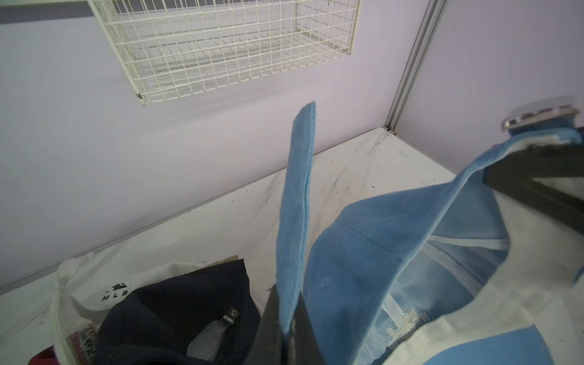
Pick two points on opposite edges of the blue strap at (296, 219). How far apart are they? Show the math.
Actual size ~ 1.2 cm
Opposite edges: (279, 218), (308, 221)
Size in pixels = sqrt((308 - 279)**2 + (221 - 218)**2) = 29 px
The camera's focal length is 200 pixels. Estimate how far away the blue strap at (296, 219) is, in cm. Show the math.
Depth = focal length * actual size / size in pixels = 200 * 1.2 / 29 = 8.3 cm
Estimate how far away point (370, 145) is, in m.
0.662
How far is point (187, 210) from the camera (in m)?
0.507
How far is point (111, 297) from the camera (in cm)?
26.6
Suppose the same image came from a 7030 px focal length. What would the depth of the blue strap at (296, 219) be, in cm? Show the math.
Depth = focal length * actual size / size in pixels = 7030 * 1.2 / 29 = 290.9 cm
